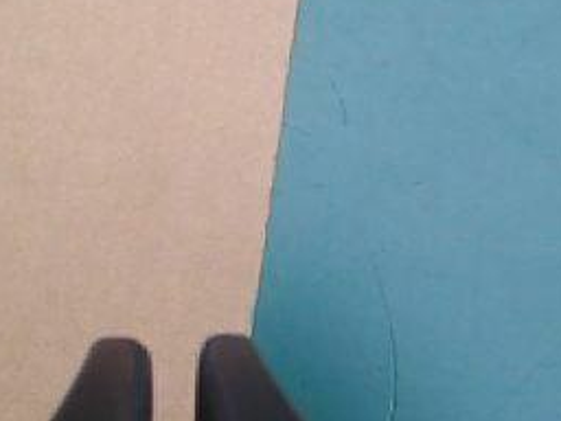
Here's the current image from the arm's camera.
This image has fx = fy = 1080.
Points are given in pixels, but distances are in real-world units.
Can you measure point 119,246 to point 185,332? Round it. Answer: roughly 3 cm
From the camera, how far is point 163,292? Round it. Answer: roughly 28 cm
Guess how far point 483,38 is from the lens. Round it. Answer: roughly 29 cm
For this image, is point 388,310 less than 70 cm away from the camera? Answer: yes
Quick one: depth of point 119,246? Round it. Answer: roughly 28 cm
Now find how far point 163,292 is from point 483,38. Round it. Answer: roughly 11 cm
